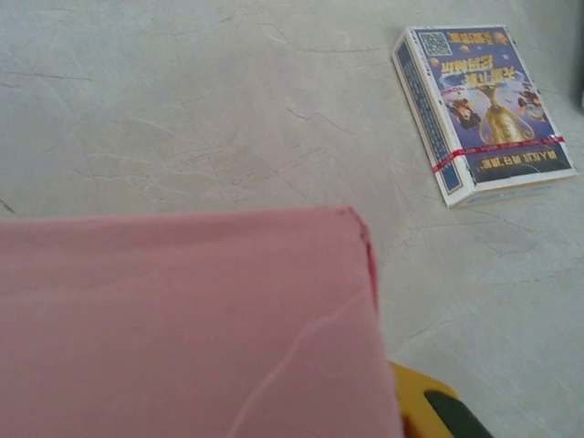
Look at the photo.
point (x=357, y=81) z distance from camera ... 18 centimeters
camera-to-small printed pack distance ... 16 centimeters
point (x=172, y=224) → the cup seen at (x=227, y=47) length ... No cup visible
distance from point (x=272, y=307) to the paper box seen at (x=183, y=319) ... 3 centimeters
